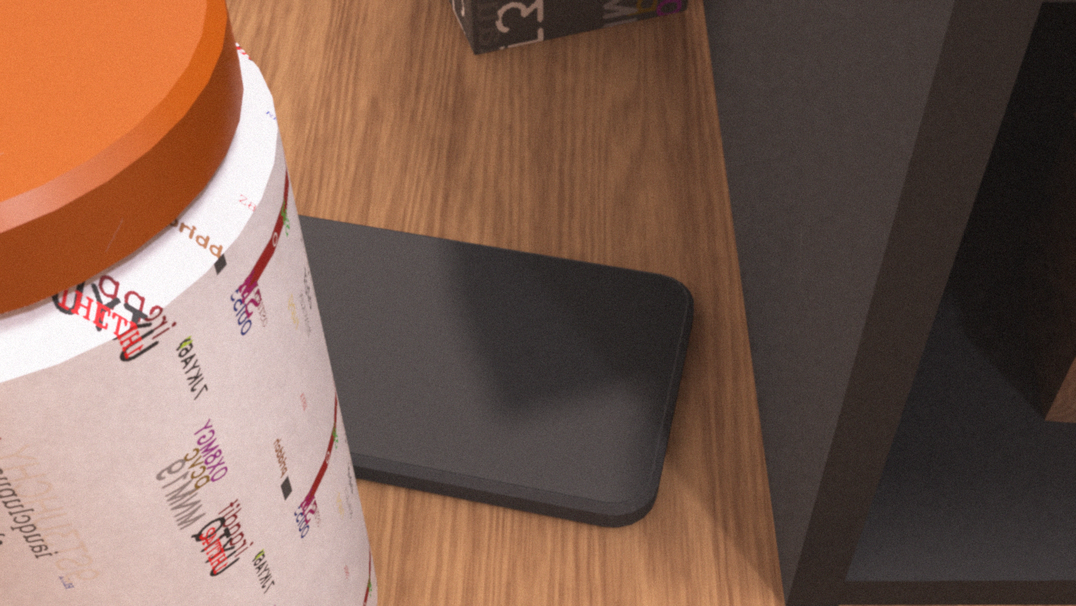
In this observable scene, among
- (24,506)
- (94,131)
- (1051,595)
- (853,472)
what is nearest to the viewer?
(94,131)

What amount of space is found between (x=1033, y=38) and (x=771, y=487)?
0.567 ft

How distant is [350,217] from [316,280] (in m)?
0.031

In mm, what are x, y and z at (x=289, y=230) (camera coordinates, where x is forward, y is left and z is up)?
(173, 34, 10)

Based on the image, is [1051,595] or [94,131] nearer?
[94,131]

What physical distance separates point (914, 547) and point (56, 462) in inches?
6.83

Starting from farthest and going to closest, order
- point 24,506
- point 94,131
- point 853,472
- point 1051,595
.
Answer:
point 1051,595, point 853,472, point 24,506, point 94,131

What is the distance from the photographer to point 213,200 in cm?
15.4

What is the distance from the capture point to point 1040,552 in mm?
258

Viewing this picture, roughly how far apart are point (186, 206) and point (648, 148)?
0.220 m

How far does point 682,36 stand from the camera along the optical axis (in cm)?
38.7

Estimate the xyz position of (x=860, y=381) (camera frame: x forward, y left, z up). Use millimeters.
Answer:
(205, -52, -13)

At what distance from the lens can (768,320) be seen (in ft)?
0.922

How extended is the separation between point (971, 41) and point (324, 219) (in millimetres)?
203

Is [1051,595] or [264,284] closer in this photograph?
[264,284]

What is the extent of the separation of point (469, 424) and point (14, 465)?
0.140 metres

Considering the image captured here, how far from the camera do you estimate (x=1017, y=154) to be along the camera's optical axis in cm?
33.6

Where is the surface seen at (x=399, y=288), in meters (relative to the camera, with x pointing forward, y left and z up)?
(0.310, 0.034, 0.004)

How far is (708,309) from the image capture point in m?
0.315

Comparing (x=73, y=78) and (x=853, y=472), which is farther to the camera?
(x=853, y=472)

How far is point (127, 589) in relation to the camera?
0.582 feet

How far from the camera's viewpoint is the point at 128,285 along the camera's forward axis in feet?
0.479

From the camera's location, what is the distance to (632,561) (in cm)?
27.0
